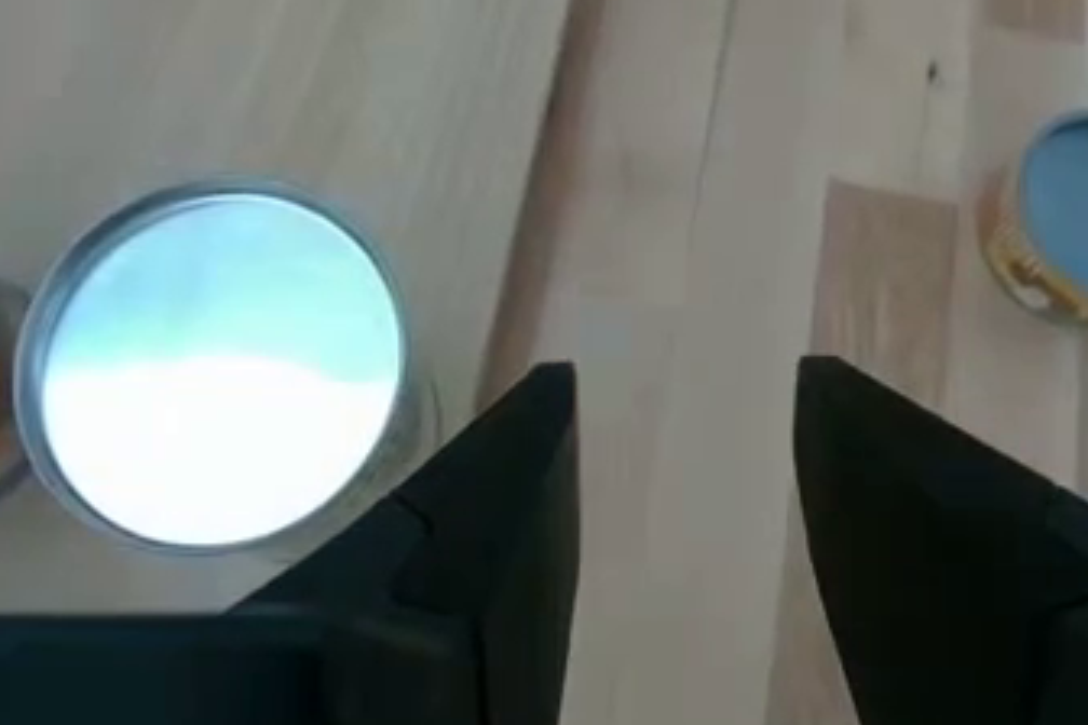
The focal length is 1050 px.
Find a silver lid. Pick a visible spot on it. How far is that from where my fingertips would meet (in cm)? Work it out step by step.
Where the fingertips would meet: at (686, 407), depth ≈ 11.0 cm
Silver lid: at (215, 331), depth ≈ 18.9 cm
Ahead = object depth - fingertip depth = 18.9 - 11.0 = 7.9 cm
Right of the fingertips ≈ -7.7 cm
Down from the fingertips ≈ 0.0 cm
Straight-line distance = sqrt(ahead^2 + right^2 + down^2) = sqrt(7.9^2 + (-7.7)^2 + 0.0^2) = 11.0 cm
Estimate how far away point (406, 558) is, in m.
0.065
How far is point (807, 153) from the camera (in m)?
0.364
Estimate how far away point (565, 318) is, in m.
0.338
